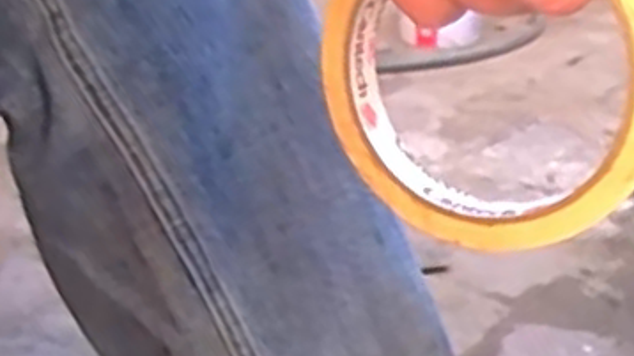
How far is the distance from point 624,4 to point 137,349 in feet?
1.074

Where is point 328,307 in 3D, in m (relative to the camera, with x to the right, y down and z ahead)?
(0.005, 0.061, 0.490)

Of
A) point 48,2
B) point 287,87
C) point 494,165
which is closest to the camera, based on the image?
point 48,2

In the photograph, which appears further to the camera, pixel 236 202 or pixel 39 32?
pixel 236 202

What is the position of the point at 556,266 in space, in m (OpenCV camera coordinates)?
(0.250, 0.092, 1.084)

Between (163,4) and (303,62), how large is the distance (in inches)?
2.74

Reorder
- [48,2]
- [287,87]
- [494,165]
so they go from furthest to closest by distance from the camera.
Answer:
[494,165], [287,87], [48,2]

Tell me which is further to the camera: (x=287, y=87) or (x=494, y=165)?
(x=494, y=165)

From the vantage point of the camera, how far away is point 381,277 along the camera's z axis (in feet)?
1.616

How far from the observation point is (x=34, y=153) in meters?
0.462

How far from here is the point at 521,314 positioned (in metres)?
0.992

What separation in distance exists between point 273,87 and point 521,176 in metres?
0.905

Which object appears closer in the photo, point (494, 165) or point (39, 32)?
point (39, 32)

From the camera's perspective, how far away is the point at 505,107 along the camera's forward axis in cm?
159.8

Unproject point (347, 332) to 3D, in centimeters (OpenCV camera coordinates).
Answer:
(1.5, 7.2, 49.1)

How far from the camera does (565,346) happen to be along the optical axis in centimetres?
93.6

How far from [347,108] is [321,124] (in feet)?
0.603

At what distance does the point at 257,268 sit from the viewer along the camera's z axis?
49.5cm

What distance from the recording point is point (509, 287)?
1.041m

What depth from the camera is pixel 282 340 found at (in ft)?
1.637

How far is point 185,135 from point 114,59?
4.5 centimetres

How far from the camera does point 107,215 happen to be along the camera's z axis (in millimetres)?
467

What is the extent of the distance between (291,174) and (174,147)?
5.9 cm
